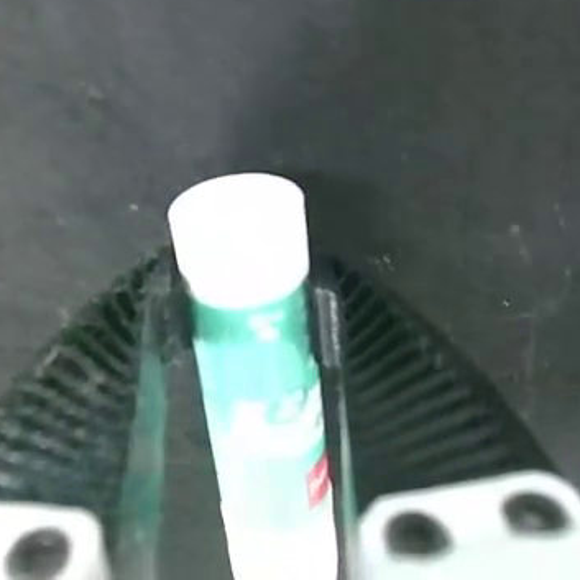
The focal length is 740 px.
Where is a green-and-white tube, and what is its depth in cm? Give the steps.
Location: (239, 225)
Edge pixels: (203, 385), (317, 373)
Apparent size = √((317 - 203)² + (385 - 373)²) = 115 px
True size ≈ 2.0 cm
Depth = focal length × true size / apparent size = 740 × 2.0 / 115 = 12.9 cm
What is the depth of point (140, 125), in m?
0.12
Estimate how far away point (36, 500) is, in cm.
8.2
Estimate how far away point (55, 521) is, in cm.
7.8
